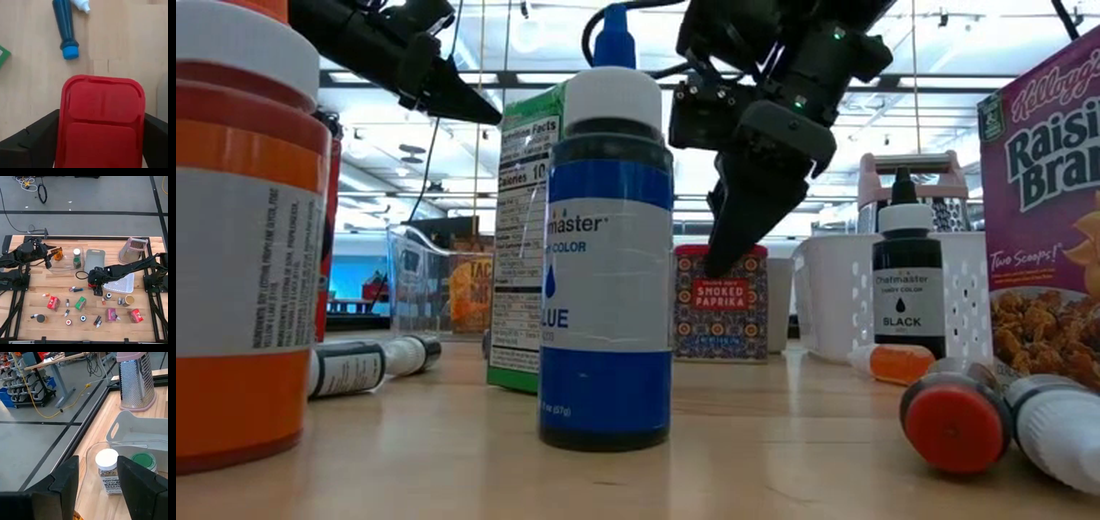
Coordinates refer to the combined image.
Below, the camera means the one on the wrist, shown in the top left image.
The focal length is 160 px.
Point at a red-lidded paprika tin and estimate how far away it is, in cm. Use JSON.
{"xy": [102, 122], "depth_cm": 8.8}
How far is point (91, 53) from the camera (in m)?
0.175
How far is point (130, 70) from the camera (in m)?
0.173
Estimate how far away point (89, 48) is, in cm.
17.6
